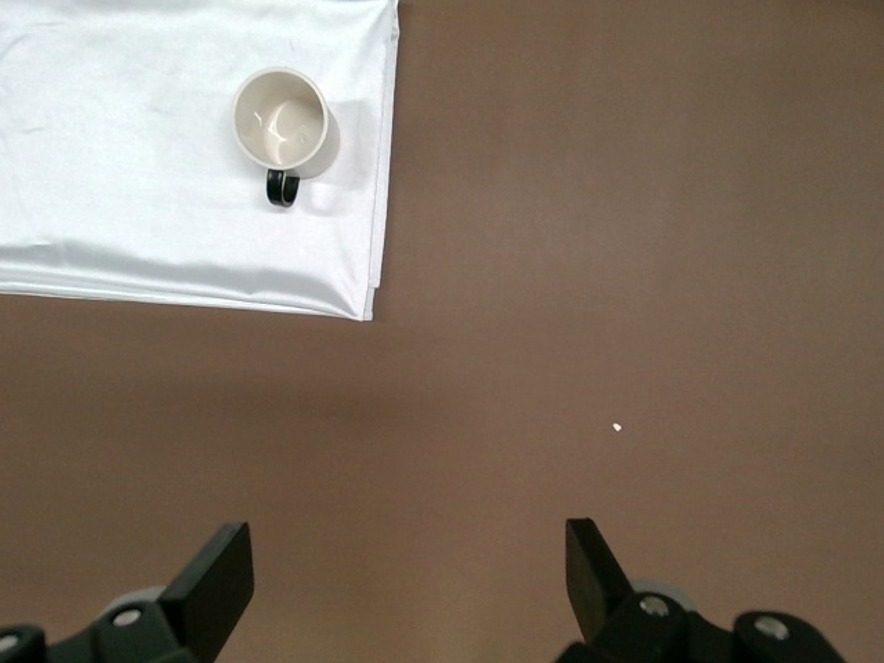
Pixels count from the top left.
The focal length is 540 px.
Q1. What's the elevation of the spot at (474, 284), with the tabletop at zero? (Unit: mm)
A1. 0

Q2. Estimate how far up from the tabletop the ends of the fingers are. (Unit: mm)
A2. 459

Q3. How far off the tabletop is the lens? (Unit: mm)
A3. 615

